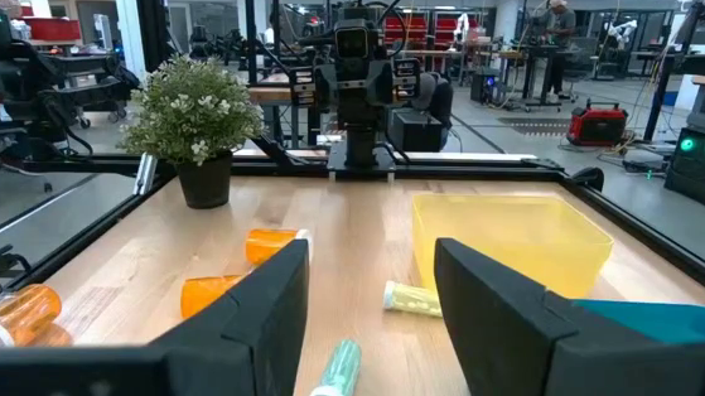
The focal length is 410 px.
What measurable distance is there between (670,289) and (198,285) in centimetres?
49.8

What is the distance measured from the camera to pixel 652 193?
3320mm

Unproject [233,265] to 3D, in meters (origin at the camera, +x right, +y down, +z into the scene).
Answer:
(-0.135, 0.076, 0.459)

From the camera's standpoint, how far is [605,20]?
464.9 centimetres

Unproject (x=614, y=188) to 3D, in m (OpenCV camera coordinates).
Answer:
(2.152, -0.079, 3.368)

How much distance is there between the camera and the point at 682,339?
1.025ft

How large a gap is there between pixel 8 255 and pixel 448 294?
1.658 feet

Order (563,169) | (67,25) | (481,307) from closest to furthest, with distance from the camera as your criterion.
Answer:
(481,307)
(563,169)
(67,25)

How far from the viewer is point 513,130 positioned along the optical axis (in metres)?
4.346

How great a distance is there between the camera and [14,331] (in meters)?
0.313

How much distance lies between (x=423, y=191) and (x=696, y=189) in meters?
3.649

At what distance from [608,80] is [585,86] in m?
0.254

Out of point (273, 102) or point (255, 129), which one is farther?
point (273, 102)

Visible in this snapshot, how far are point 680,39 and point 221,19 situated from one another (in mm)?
4290

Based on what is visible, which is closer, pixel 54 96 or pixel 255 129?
pixel 255 129

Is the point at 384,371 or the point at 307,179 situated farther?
the point at 307,179

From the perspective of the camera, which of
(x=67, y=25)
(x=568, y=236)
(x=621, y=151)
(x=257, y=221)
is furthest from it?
(x=621, y=151)

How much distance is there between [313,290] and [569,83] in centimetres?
556.0

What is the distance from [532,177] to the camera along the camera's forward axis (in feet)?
2.625

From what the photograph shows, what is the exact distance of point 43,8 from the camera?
3866mm

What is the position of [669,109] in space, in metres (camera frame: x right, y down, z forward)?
(3.529, -0.993, 4.565)

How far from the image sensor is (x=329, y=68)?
583 millimetres

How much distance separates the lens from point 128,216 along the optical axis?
22.16 inches
